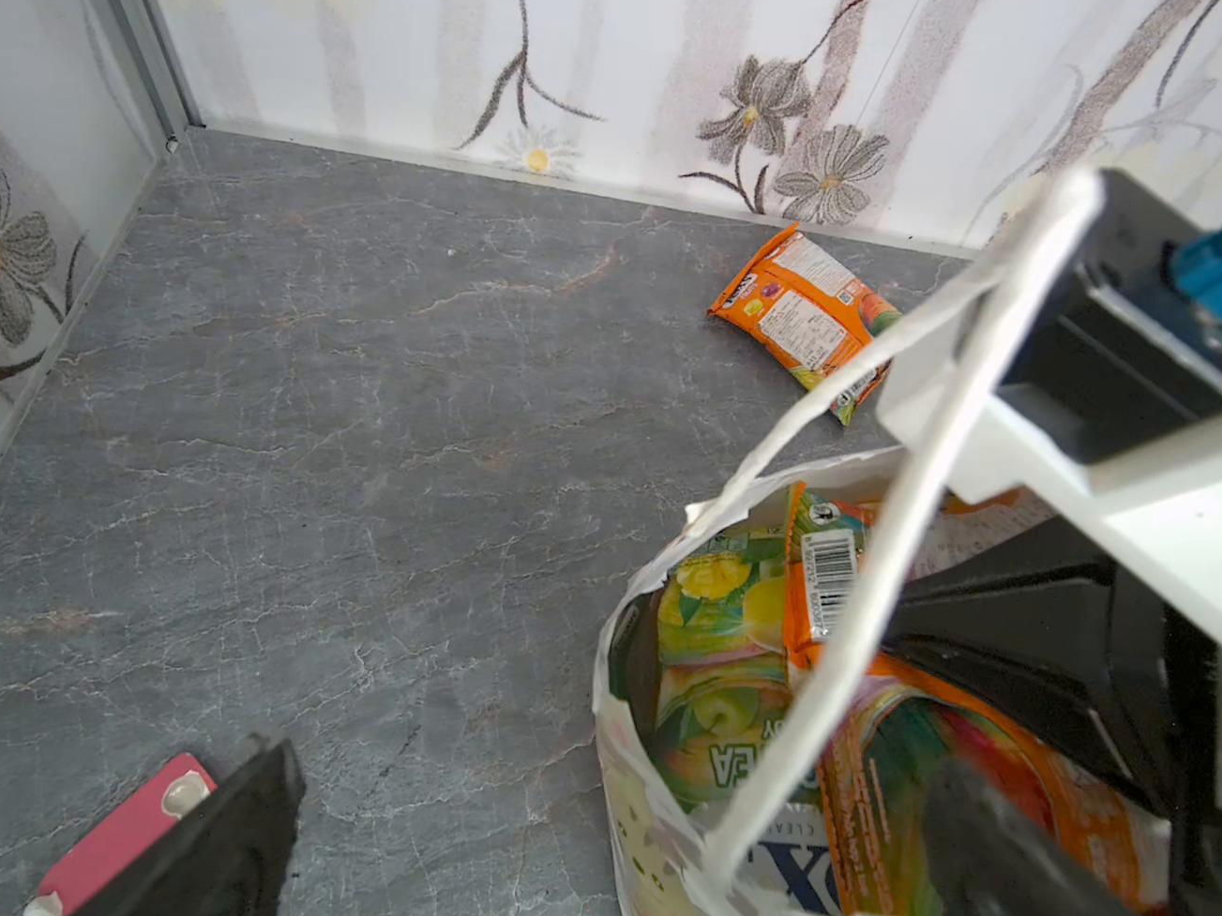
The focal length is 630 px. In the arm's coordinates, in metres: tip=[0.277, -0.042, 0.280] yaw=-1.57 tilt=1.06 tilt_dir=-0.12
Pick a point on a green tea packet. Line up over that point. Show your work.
Green tea packet: pixel (721, 648)
Going straight down, the gripper lands at: (493, 844)
Offset right in the image ≈ 0.065 m
Offset up in the image ≈ 0.050 m
Image right, in the arm's axes = (cos(yaw), sin(yaw)) = (cos(-1.57), sin(-1.57)) = (0.001, -1.000)
Image up, in the arm's axes = (-sin(yaw), cos(yaw)) = (1.000, 0.001)
Move = offset right * image right + offset up * image up = 0.065 * (0.001, -1.000) + 0.050 * (1.000, 0.001) = (0.050, -0.065) m
Goal = tip + move = (0.277, -0.042) + (0.050, -0.065) = (0.327, -0.107) m
Length of the move = sqrt(0.050^2 + (-0.065)^2) = 0.082 m
Lined up before moving (within 0.02 m)? 0.082 >= 0.02, so no
